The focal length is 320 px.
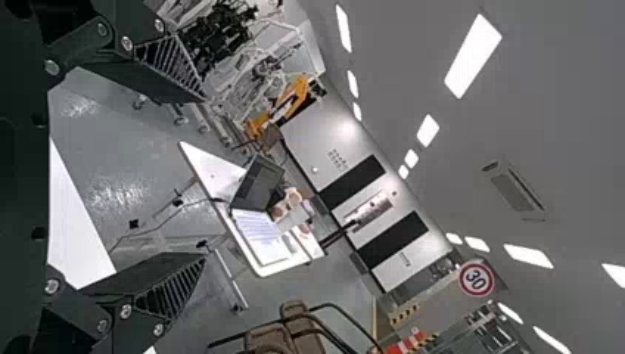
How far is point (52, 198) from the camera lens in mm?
455

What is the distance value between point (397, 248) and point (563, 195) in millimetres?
6573

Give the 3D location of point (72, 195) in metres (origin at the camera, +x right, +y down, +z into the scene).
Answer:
(-0.378, 0.031, 0.491)

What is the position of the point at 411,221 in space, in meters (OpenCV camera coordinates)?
(2.755, 1.359, 9.335)

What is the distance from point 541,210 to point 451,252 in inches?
244.05

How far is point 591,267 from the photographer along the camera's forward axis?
348.9 cm

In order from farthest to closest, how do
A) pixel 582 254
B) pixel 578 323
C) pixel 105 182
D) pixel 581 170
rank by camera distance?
pixel 578 323 → pixel 582 254 → pixel 581 170 → pixel 105 182

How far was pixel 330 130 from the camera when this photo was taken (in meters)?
8.886

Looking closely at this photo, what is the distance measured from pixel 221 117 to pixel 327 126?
13.623ft

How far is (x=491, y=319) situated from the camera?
30.896 ft

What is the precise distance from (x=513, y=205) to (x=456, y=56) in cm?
213.1

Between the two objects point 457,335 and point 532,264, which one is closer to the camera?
point 532,264

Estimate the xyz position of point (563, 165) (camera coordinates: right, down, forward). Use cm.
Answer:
(220.3, -8.5, 283.8)

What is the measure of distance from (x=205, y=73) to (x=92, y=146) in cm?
170.0

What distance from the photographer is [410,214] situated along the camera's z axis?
929.8cm

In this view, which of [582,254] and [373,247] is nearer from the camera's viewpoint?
[582,254]

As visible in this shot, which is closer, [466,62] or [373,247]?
[466,62]

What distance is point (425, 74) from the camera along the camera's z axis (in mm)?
4134

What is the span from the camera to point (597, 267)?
3.387 m

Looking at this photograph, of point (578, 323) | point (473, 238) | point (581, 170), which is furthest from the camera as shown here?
point (473, 238)

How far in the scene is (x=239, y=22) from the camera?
10.218ft

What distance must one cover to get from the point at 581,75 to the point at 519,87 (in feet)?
2.025

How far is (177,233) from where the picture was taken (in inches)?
86.16
